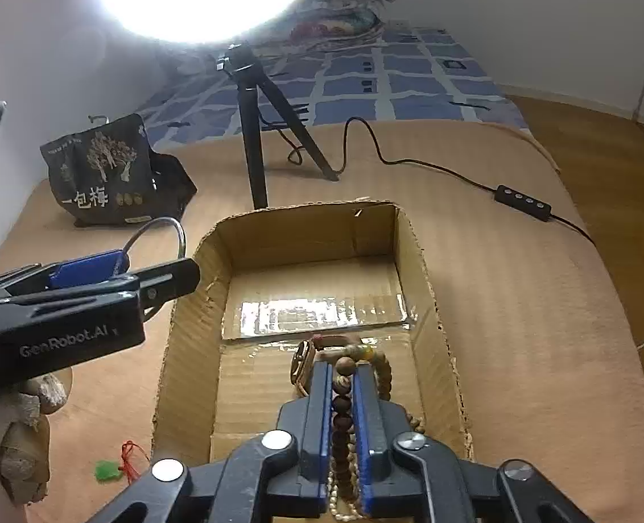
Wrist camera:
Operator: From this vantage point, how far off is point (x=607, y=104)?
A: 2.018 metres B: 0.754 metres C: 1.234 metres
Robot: C
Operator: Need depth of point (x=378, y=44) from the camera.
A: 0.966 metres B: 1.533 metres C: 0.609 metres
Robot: A
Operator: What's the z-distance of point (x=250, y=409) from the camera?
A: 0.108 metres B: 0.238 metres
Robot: B
